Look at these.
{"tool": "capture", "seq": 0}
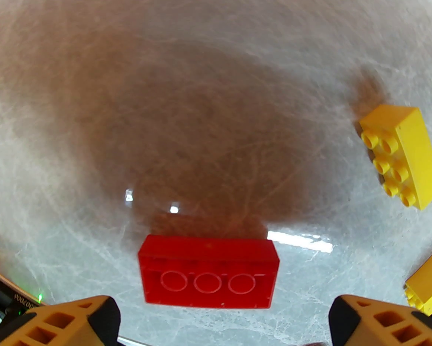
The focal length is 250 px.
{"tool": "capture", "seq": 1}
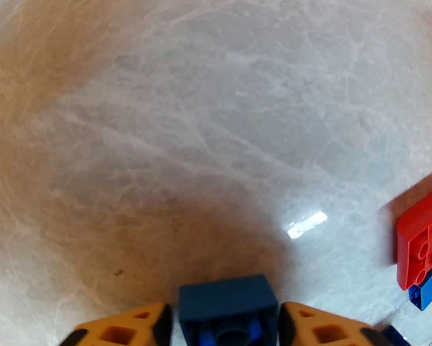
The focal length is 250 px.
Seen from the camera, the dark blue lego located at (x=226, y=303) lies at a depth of 3.0 in.
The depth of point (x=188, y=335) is 2.8 in.
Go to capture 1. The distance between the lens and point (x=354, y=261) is 3.8 in.
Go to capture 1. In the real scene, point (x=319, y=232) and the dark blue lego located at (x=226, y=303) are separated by 1.8 in, point to point.
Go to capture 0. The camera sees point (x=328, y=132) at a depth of 4.4 in.
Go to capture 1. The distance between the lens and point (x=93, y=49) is 2.9 in.
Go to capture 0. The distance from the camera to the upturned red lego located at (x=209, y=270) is 4.1 in.
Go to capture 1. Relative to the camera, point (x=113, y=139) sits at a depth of 3.1 in.
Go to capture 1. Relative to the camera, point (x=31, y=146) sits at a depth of 3.0 in.
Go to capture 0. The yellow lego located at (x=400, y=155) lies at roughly 3.4 in from the camera.
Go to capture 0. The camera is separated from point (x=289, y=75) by 4.2 in.
